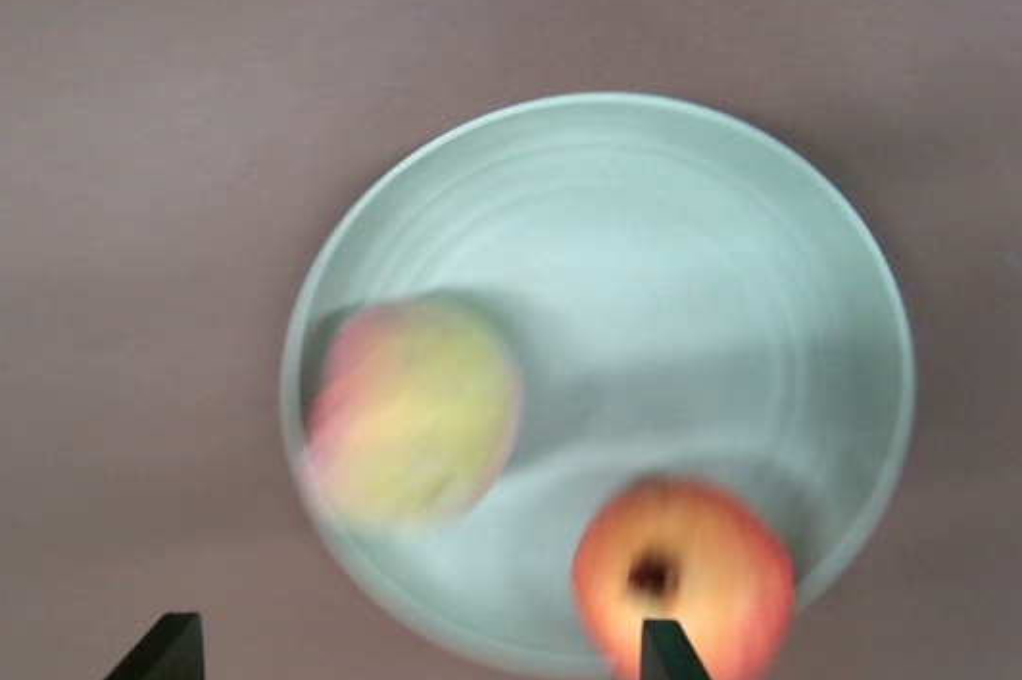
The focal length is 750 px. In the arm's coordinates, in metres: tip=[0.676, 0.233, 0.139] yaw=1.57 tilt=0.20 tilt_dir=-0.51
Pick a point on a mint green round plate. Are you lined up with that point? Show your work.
Mint green round plate: at (696, 302)
Going straight down, the gripper lands at: (464, 482)
Offset right in the picture ≈ 0.081 m
Offset up in the picture ≈ 0.045 m
Picture right, in the arm's axes = (cos(yaw), sin(yaw)) = (cos(1.57), sin(1.57)) = (0.001, 1.000)
Picture up, in the arm's axes = (-sin(yaw), cos(yaw)) = (-1.000, 0.001)
Move = offset right × picture right + offset up × picture up = 0.081 × (0.001, 1.000) + 0.045 × (-1.000, 0.001) = (-0.045, 0.081) m
New position = tip + move = (0.676, 0.233) + (-0.045, 0.081) = (0.631, 0.314) m
Length of the move = √((-0.045)² + 0.081²) = 0.093 m
Lined up (within 0.02 m)? 0.093 ≥ 0.02, so no
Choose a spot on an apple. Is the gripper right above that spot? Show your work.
Apple: at (679, 550)
Going straight down, the gripper lands at: (464, 482)
Offset right in the picture ≈ 0.069 m
Offset up in the picture ≈ -0.025 m
Picture right, in the arm's axes = (cos(yaw), sin(yaw)) = (cos(1.57), sin(1.57)) = (0.001, 1.000)
Picture up, in the arm's axes = (-sin(yaw), cos(yaw)) = (-1.000, 0.001)
Move = offset right × picture right + offset up × picture up = 0.069 × (0.001, 1.000) + (-0.025) × (-1.000, 0.001) = (0.025, 0.069) m
New position = tip + move = (0.676, 0.233) + (0.025, 0.069) = (0.701, 0.302) m
Length of the move = √(0.025² + 0.069²) = 0.073 m
Lined up (within 0.02 m)? 0.073 ≥ 0.02, so no
